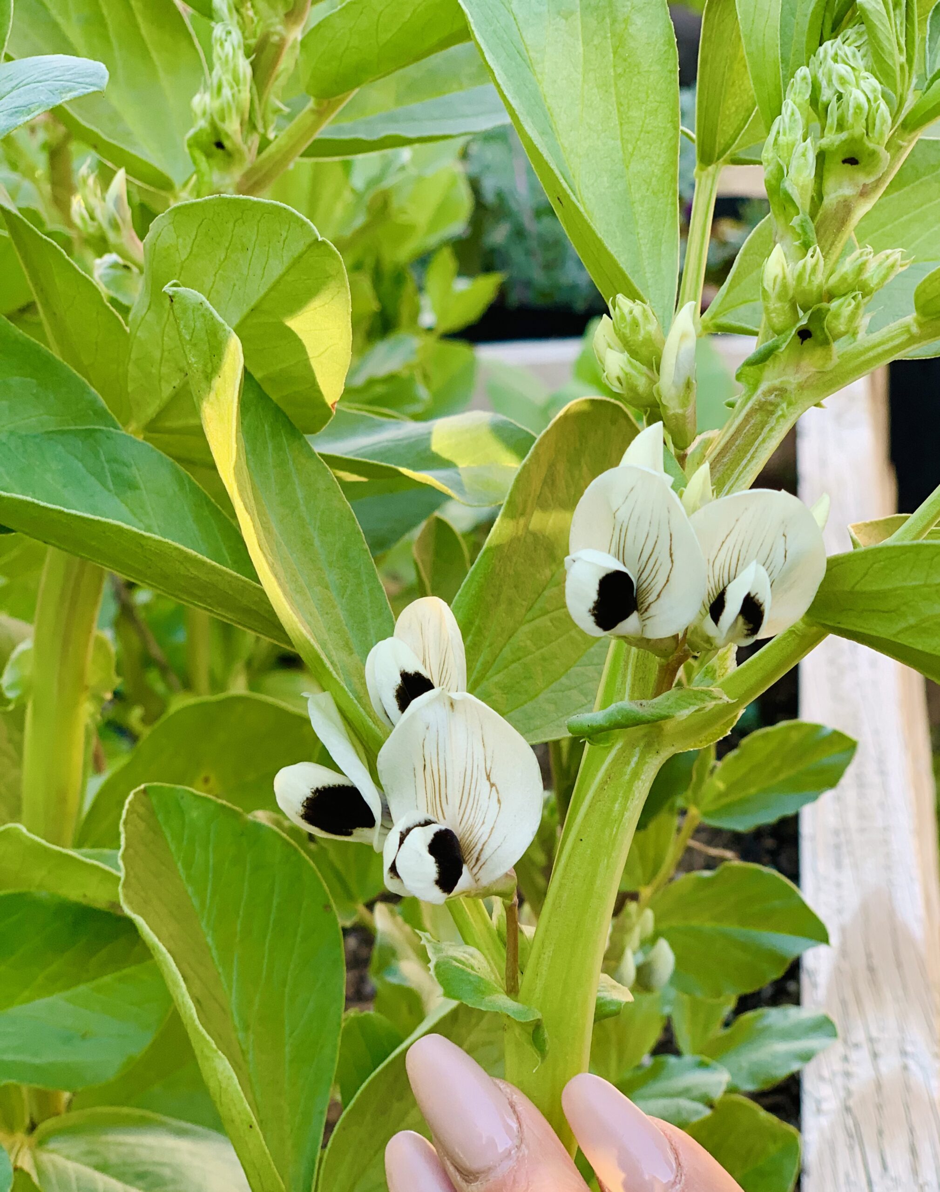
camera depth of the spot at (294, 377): 22.0 centimetres
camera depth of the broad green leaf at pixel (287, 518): 20.2 centimetres
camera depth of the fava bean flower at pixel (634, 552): 17.2 centimetres
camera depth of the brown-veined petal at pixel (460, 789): 17.9 centimetres
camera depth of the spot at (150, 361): 22.6 centimetres
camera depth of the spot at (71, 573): 25.1 centimetres
